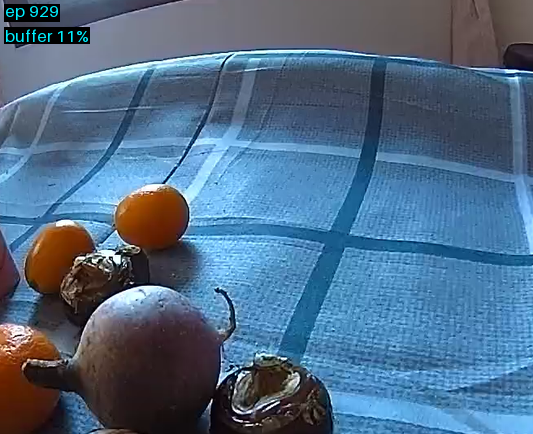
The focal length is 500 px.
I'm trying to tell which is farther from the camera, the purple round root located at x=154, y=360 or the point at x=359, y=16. The point at x=359, y=16
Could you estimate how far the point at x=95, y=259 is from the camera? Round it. Approx. 0.22 metres
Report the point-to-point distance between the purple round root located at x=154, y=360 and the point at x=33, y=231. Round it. Approx. 0.23 metres
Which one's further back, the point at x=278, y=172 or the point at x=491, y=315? The point at x=278, y=172
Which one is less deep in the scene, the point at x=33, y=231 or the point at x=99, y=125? The point at x=33, y=231
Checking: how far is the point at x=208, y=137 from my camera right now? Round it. Approx. 0.38 metres
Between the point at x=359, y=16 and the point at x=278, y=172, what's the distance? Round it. Approx. 1.69 metres
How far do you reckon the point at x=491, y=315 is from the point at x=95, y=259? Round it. Approx. 0.18 metres
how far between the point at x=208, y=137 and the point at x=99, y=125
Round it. Approx. 0.12 metres
